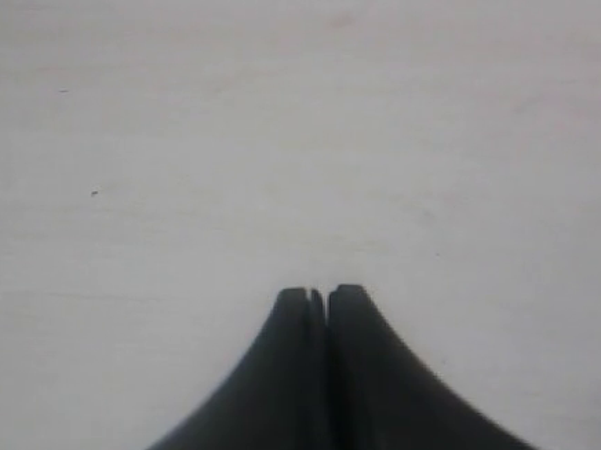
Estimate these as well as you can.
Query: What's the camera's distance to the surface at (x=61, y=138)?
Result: Around 34.6 cm
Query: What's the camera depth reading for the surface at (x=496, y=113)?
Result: Around 34.6 cm
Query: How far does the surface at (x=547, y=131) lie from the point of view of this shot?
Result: Around 34.1 cm
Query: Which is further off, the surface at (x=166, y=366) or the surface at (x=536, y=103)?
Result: The surface at (x=536, y=103)
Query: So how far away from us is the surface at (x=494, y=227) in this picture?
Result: Around 31.6 cm
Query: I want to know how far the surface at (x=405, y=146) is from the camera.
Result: Around 33.9 cm
